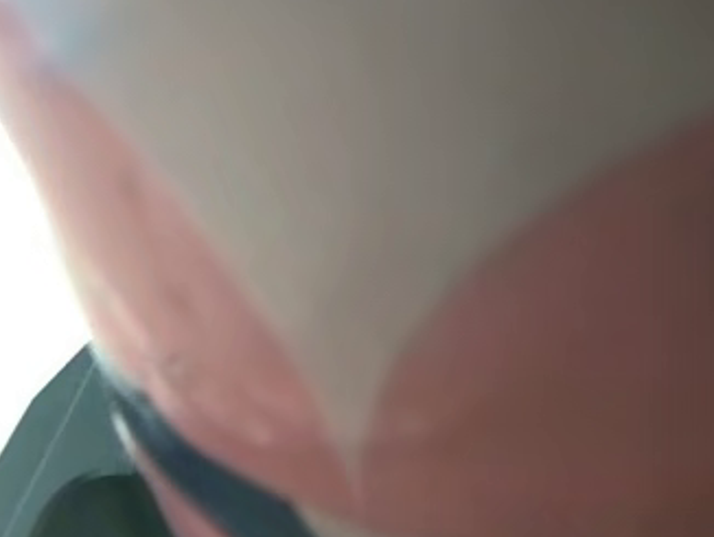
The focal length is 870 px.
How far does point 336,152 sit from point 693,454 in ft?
0.13

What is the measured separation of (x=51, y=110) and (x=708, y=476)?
0.07 metres

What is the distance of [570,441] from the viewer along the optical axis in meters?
0.07

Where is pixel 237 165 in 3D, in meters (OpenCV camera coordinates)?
(-0.010, -0.009, 0.077)

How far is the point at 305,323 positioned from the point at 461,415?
0.02 meters

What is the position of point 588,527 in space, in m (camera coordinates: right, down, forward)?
(0.020, 0.022, 0.074)

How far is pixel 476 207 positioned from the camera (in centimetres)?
7.1

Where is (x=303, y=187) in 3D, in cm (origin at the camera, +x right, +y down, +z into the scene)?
(-0.4, -0.7, 7.5)

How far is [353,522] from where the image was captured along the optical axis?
0.263ft

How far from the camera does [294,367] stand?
3.08 inches

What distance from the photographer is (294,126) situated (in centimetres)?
7.4

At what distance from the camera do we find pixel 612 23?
0.223 feet

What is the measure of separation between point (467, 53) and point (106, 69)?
3.3 centimetres

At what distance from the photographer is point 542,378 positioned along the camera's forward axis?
72 millimetres

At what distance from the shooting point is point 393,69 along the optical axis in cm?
7.1

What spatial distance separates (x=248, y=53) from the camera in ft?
0.25

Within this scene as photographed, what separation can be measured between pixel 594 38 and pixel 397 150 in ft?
0.06

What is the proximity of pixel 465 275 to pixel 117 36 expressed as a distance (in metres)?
0.04
